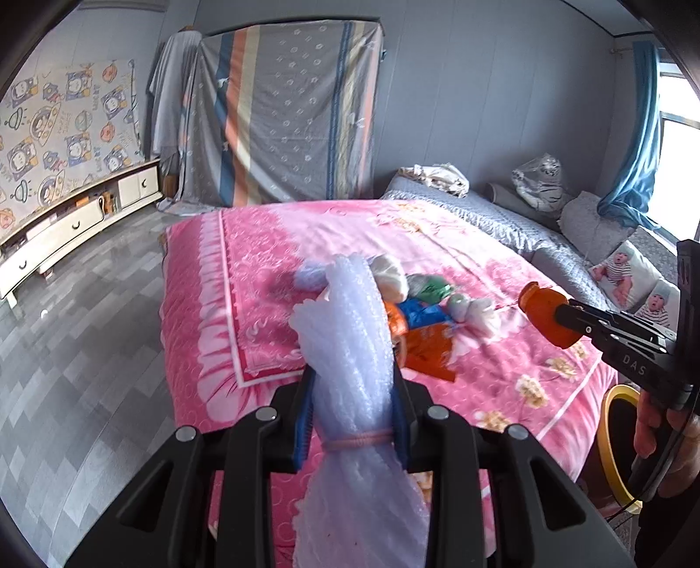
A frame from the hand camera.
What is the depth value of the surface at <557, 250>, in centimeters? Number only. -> 124.1
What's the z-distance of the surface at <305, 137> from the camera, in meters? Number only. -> 1.648
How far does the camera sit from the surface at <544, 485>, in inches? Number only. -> 1.7
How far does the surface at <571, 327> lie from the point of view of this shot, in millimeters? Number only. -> 168
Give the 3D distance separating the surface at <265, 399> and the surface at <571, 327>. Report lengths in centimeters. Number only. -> 27.1
